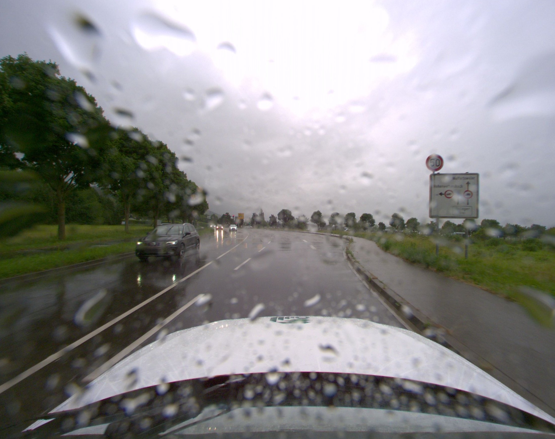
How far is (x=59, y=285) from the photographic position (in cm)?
868

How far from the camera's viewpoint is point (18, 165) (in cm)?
1674

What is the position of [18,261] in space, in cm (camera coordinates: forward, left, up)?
(830, 852, -139)

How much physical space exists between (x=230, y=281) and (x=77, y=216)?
263 feet

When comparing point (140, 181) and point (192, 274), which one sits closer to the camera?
point (192, 274)

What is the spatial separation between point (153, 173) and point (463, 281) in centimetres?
2876

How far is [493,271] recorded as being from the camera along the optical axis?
6.10m

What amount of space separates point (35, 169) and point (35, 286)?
12434 millimetres

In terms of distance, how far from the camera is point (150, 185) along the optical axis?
98.2ft

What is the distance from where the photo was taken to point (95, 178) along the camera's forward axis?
21.0m

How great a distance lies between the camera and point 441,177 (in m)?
8.09

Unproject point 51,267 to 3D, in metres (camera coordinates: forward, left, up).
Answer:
(8.29, 7.45, -1.58)

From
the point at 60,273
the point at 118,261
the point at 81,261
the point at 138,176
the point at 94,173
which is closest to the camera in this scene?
the point at 60,273

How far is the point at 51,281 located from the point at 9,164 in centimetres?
1277

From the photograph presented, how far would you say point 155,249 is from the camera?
1112 centimetres

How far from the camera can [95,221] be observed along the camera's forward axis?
72.9 m

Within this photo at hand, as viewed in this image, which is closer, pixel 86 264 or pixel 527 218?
pixel 527 218

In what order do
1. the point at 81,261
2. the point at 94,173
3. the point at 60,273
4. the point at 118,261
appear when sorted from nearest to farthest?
1. the point at 60,273
2. the point at 81,261
3. the point at 118,261
4. the point at 94,173

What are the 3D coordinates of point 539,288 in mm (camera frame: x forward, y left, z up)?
(4567, -5164, -1335)

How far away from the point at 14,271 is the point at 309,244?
15197 mm

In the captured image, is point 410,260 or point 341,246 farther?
point 341,246

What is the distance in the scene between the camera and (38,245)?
44.4 feet

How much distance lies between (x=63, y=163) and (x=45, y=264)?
40.9 ft
